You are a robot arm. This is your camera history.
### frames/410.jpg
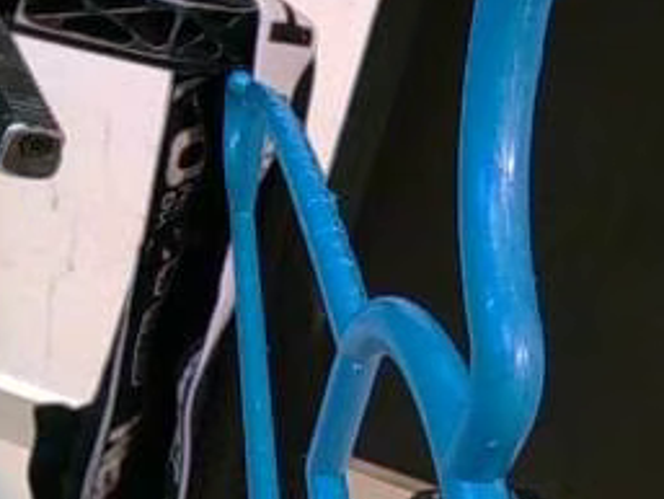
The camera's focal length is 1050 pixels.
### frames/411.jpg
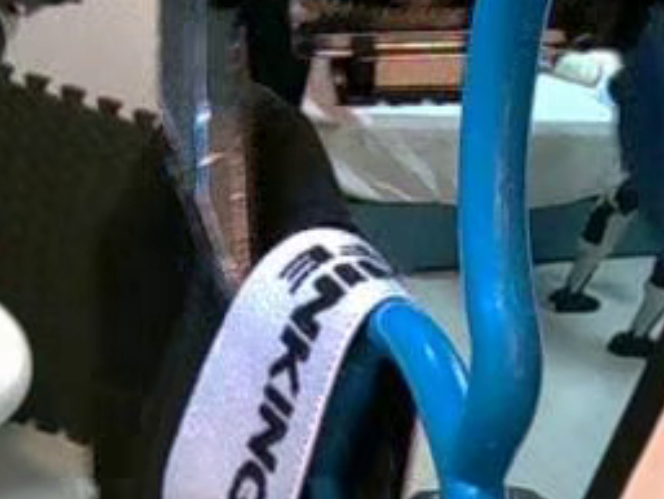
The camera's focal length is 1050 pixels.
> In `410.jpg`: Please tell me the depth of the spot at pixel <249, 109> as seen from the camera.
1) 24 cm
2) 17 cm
1
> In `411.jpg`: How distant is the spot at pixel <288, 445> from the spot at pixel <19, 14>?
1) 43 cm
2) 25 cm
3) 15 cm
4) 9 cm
2
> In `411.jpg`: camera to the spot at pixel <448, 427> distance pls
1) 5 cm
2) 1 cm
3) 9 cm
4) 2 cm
3
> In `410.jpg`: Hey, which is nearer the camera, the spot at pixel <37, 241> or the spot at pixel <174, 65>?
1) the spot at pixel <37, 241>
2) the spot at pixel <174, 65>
2
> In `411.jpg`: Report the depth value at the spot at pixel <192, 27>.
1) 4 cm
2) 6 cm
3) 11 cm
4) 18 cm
4
